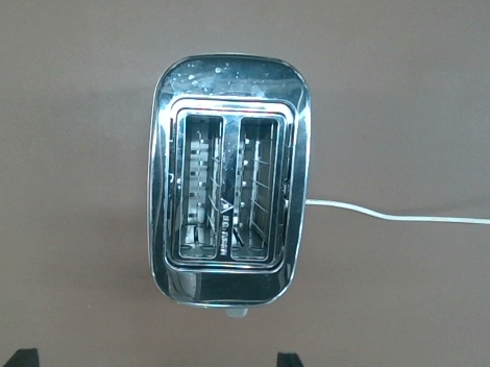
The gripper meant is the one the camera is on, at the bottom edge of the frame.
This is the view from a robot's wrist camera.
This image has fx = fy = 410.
The lateral and vertical move bringing the gripper in line with the toaster is 5.4 centimetres to the right and 4.8 centimetres up.
The gripper's remaining advance to be level with the toaster is 24.2 centimetres.
